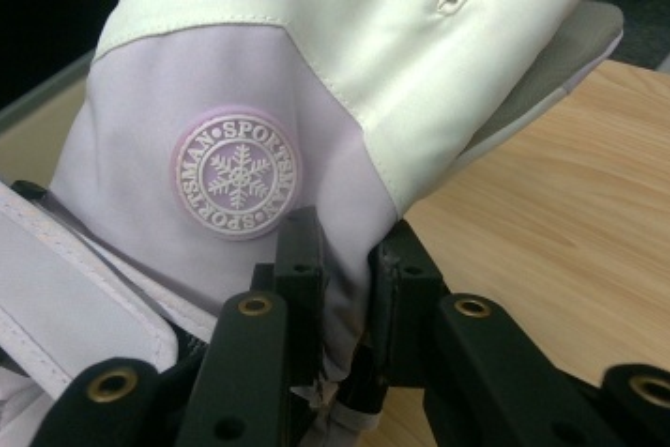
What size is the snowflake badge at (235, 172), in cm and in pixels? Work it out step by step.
Actual size ≈ 2.7 cm
Opposite edges: (193, 129), (280, 217)
Apparent size = √((280 − 193)² + (217 − 129)²) = 124 px
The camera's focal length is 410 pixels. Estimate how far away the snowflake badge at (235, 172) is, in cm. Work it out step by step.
Depth = focal length × actual size / apparent size = 410 × 2.7 / 124 = 8.9 cm
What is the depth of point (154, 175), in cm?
9.1
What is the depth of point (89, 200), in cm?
9.6
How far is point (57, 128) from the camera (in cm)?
32.9
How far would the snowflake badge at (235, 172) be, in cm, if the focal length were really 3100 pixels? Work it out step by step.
Depth = focal length × actual size / apparent size = 3100 × 2.7 / 124 = 67.5 cm
